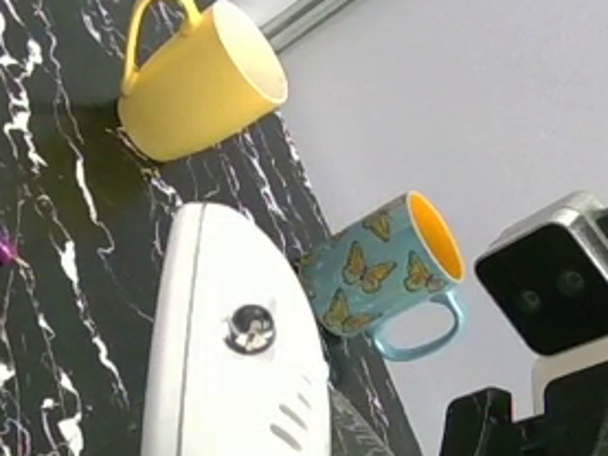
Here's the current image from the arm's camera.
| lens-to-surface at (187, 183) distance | 0.652 m |
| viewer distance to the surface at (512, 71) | 0.855 m |
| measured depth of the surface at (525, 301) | 0.281 m |
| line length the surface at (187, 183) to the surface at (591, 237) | 0.428 m |
